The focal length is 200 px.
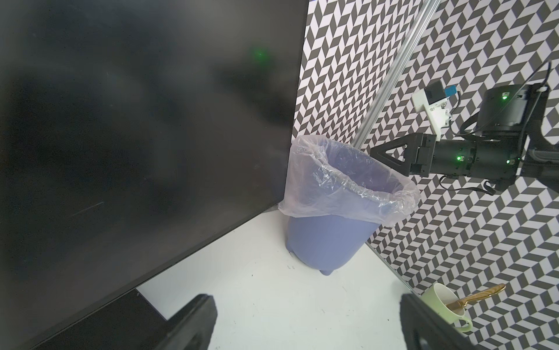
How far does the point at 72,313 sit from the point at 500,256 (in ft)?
2.812

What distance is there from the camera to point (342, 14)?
1.470ft

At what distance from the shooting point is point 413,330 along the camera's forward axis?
3.07 inches

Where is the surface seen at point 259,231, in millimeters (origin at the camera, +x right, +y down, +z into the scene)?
(-91, 127, 563)

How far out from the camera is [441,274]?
2.156 feet

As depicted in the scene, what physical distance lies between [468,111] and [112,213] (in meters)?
0.803

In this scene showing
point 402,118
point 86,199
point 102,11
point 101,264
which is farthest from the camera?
point 402,118

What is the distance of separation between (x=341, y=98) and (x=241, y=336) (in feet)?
2.052

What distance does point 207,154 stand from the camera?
0.197 meters

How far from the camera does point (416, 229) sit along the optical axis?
0.693 meters

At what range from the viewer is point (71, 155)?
0.116m

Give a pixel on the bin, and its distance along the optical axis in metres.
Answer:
(323,242), 0.450 metres

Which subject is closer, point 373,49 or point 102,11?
point 102,11

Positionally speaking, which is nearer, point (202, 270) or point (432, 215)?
point (202, 270)

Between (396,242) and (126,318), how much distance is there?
795 mm

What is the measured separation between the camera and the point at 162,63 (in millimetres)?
137

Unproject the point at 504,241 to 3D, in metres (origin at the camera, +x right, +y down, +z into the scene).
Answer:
(0.586, 0.146, 0.539)

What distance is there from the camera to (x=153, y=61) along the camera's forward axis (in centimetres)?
13.2

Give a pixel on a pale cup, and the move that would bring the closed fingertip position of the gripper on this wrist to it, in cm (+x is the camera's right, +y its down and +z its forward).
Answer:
(441, 306), offset (36.8, 23.2, 38.6)
